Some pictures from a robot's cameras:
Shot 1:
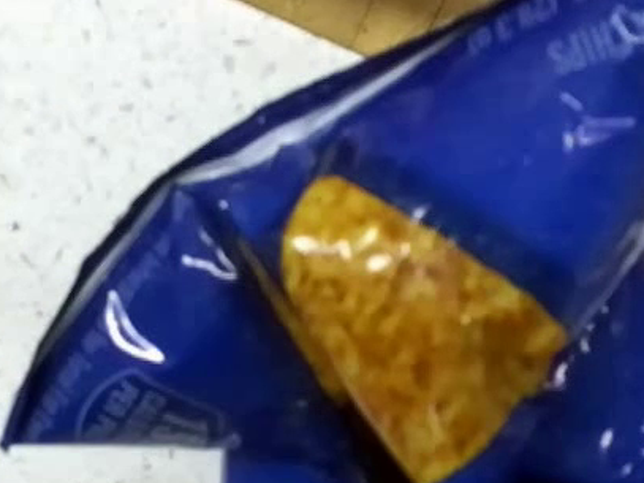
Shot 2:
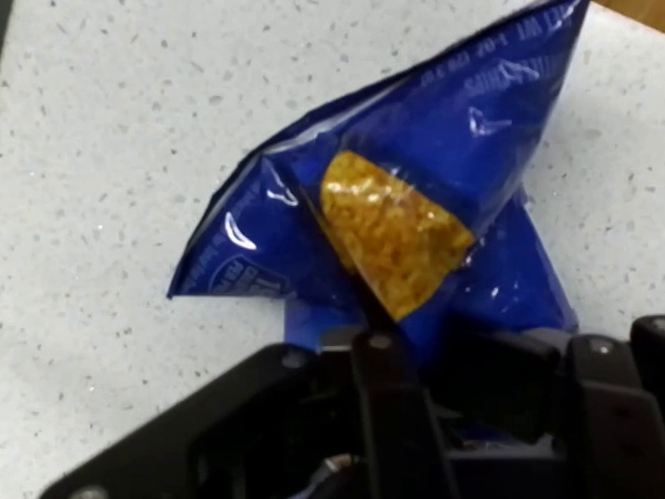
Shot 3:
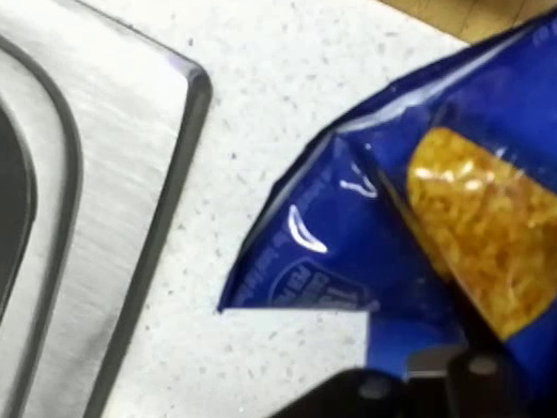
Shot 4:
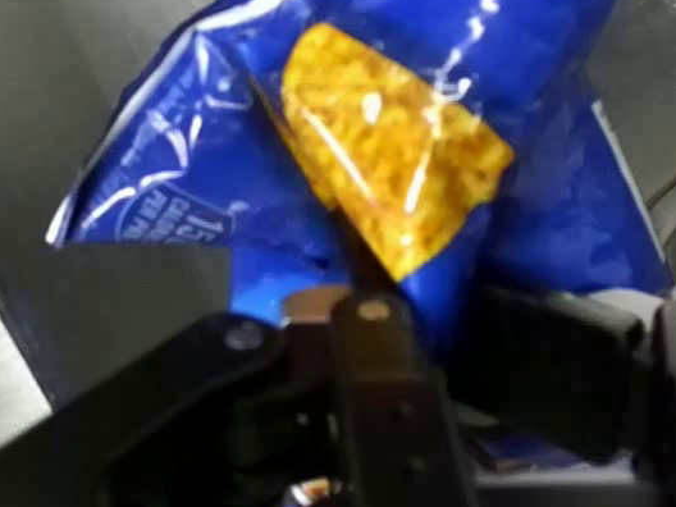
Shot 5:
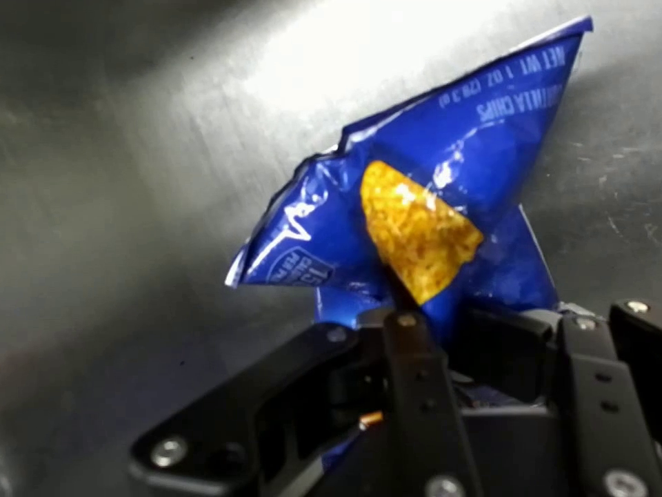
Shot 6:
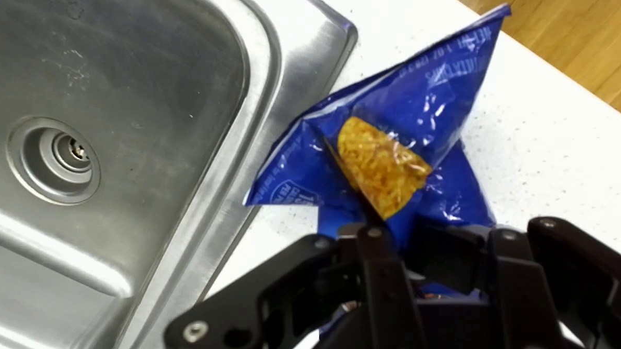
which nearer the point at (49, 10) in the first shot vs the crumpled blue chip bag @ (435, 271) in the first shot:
crumpled blue chip bag @ (435, 271) in the first shot
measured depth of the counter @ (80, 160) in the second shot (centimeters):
21.3
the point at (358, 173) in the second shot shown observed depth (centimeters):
13.5
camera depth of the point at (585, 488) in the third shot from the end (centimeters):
9.9
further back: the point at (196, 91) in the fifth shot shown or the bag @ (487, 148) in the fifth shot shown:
point at (196, 91) in the fifth shot shown
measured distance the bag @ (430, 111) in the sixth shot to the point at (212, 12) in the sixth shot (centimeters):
18.7
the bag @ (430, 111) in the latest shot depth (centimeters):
13.0
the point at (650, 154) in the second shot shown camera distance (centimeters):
20.6
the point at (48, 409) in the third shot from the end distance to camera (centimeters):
21.7
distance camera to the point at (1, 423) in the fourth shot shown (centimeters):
21.9
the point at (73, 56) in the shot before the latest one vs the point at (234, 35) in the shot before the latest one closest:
point at (73, 56) in the shot before the latest one
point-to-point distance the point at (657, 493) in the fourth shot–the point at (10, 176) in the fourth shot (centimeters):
17.3
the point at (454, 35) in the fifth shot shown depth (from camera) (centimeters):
18.2
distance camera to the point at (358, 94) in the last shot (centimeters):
14.0
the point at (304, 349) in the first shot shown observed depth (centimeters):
14.2
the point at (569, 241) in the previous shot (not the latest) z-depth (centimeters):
19.1
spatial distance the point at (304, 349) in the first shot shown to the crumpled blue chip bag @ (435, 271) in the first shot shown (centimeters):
1.9
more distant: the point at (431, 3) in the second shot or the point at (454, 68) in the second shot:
point at (431, 3) in the second shot
